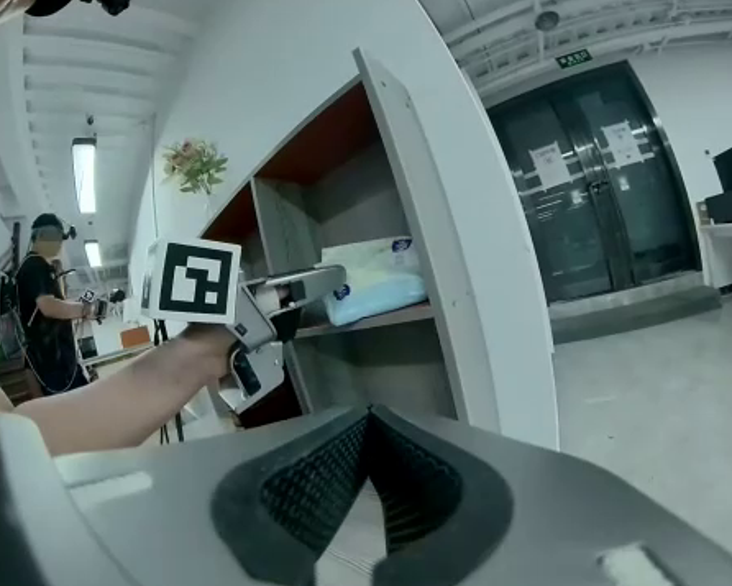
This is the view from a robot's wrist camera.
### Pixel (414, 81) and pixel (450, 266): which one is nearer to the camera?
pixel (450, 266)

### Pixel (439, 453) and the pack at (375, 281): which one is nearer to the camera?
pixel (439, 453)

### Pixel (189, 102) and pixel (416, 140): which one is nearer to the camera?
pixel (416, 140)

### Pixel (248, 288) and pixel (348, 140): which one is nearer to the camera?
pixel (248, 288)

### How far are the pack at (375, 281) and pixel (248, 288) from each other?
roughly 14.0 cm

